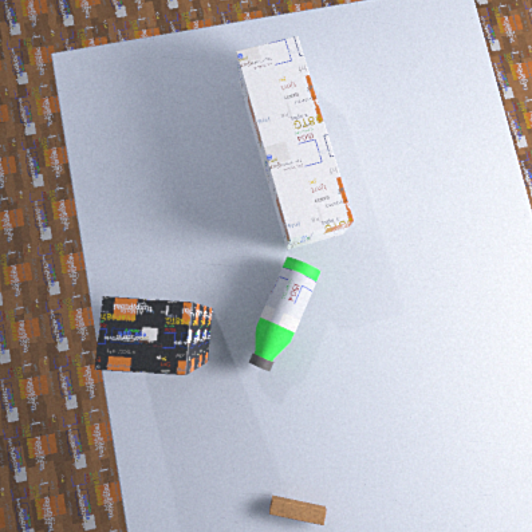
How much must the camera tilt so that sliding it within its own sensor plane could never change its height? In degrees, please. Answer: About 6 degrees
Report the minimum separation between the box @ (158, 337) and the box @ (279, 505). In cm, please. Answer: About 19 cm
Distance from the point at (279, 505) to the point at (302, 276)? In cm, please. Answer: About 29 cm
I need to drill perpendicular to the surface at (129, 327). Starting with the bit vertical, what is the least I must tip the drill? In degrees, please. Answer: About 0 degrees
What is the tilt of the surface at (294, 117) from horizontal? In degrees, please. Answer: About 0 degrees
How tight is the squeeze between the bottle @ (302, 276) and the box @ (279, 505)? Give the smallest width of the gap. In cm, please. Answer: About 16 cm
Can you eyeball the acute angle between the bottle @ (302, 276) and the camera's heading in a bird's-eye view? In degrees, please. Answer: About 25 degrees
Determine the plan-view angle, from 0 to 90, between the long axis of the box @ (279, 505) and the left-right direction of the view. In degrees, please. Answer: About 12 degrees
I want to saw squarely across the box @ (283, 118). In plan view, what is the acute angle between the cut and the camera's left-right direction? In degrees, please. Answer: About 14 degrees
